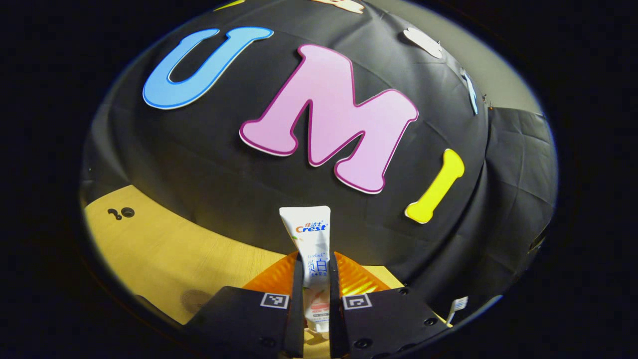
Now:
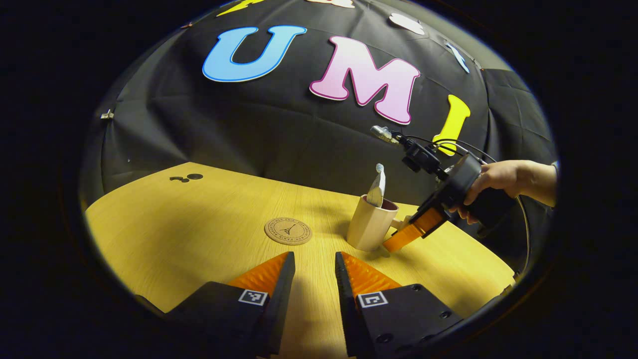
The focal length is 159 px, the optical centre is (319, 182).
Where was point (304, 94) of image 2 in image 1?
[233, 141]
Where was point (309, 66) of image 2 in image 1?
[252, 93]
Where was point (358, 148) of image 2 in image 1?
hidden
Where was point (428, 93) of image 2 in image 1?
[419, 146]
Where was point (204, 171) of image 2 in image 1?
[137, 205]
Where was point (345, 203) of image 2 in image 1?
hidden
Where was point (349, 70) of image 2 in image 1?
[308, 103]
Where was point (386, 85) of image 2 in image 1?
[361, 133]
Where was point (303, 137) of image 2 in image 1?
[230, 196]
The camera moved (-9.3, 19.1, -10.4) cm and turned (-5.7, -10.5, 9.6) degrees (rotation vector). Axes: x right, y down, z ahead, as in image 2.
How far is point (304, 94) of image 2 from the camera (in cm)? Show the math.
In image 1: (233, 141)
Lens distortion: too large to triangulate
Depth: about 40.0 cm
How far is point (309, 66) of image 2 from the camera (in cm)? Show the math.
In image 1: (252, 93)
Lens distortion: too large to triangulate
Depth: about 35.7 cm
